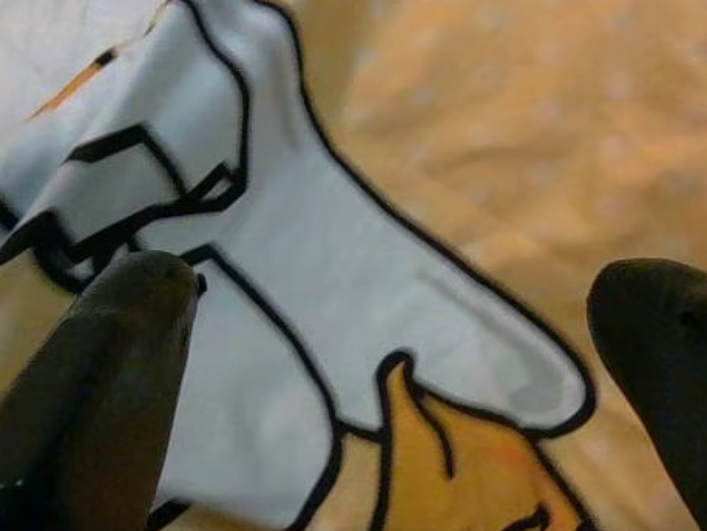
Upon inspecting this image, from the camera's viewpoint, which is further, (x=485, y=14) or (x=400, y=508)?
(x=485, y=14)

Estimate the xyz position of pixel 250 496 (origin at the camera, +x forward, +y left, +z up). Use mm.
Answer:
(218, 35, -78)

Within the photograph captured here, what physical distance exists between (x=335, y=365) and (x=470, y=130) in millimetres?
113

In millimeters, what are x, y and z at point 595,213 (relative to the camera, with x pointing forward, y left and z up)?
(244, -94, 20)

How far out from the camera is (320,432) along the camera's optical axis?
0.232m

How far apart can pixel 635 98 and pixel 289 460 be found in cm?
19.2

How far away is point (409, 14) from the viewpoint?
28.3cm

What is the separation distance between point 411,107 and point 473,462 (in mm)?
146

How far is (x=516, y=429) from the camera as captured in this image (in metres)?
0.239

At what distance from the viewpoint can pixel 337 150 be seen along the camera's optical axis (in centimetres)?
26.8

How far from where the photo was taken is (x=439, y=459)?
232mm

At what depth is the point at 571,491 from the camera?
9.21 inches

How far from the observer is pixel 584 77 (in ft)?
0.828

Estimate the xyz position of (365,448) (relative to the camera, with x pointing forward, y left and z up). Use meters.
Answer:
(0.232, -0.004, -0.066)

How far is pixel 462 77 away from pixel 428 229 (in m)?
0.069

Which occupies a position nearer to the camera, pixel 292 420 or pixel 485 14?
pixel 292 420

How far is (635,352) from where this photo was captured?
94 mm

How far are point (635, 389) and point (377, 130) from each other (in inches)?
7.64

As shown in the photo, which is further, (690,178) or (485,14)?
(485,14)

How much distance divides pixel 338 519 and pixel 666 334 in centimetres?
16.4

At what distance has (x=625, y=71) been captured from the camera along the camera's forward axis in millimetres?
247
